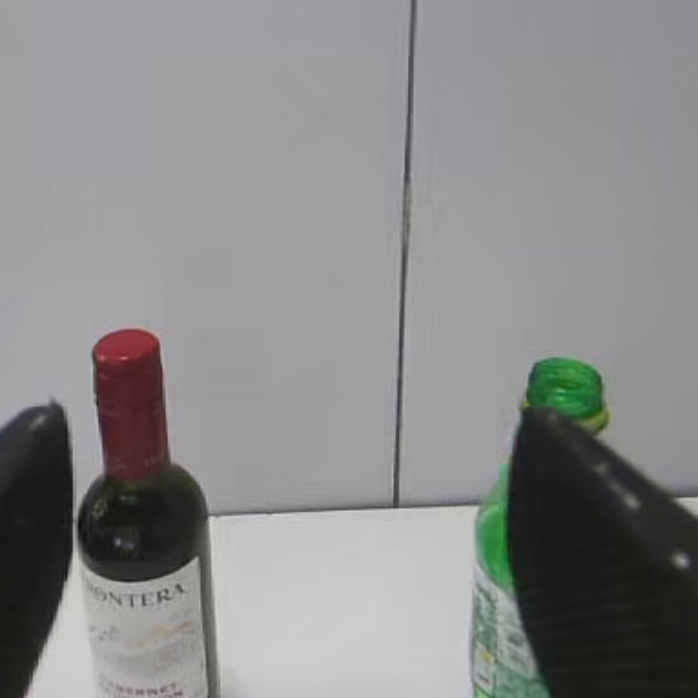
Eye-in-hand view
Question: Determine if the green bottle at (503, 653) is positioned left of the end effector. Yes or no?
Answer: no

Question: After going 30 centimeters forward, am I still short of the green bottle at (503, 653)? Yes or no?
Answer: no

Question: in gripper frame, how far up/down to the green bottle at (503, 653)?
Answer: down 21.4 centimeters

